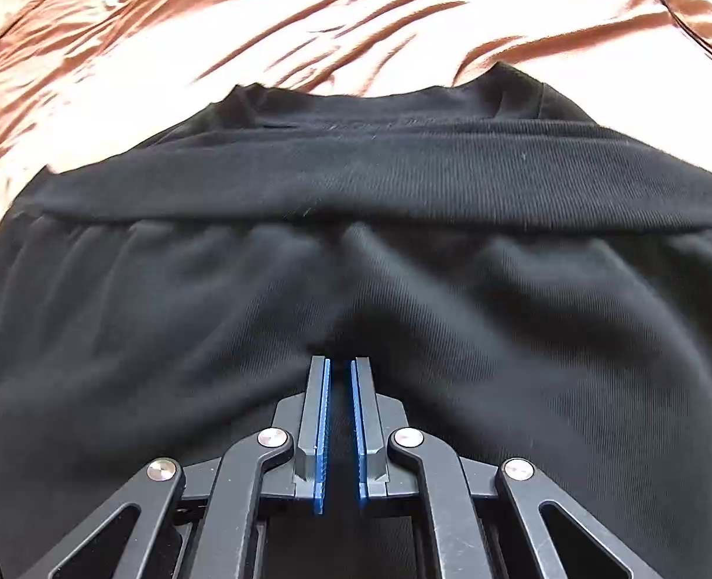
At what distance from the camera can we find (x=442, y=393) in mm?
110

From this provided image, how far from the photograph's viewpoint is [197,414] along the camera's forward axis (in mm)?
118

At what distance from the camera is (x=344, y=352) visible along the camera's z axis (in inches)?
4.74

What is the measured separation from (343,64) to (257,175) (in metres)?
0.124

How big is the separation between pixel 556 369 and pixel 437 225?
6.3 centimetres

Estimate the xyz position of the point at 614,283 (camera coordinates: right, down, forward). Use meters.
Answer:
(0.087, -0.001, 0.102)

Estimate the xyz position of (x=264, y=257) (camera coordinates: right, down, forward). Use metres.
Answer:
(-0.033, -0.011, 0.131)

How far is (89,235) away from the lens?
0.150 meters

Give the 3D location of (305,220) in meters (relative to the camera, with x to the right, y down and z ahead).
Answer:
(-0.019, -0.025, 0.133)

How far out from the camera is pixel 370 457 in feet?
0.249

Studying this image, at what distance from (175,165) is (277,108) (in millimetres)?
61

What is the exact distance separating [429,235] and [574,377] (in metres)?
0.069

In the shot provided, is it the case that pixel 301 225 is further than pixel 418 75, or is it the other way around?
pixel 418 75

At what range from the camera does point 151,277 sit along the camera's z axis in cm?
13.4

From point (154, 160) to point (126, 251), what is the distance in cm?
4.9

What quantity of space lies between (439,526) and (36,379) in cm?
18.6

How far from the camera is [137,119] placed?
0.744 ft

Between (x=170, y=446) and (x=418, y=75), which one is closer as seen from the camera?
(x=170, y=446)

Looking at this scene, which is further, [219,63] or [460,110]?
[219,63]

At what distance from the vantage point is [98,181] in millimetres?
160

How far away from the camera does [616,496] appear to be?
0.086 meters
